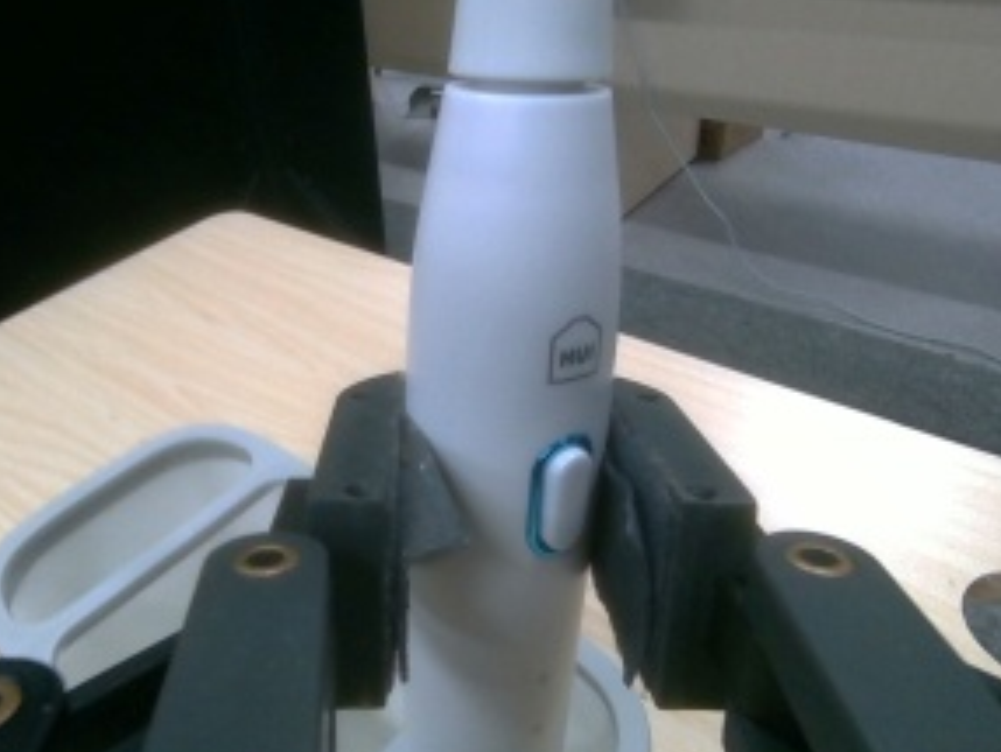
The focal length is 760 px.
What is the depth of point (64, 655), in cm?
15.8
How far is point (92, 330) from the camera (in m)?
0.465
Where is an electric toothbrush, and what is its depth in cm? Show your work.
Position in the image: (509, 365)
Opposite edges: (406, 379), (609, 389)
Span in pixels = sqrt((609 - 406)^2 + (389 - 379)^2) = 203 px
Physical span: about 2.4 cm
Depth = focal length * physical span / span in pixels = 760 * 2.4 / 203 = 9.0 cm
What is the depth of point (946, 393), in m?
1.333
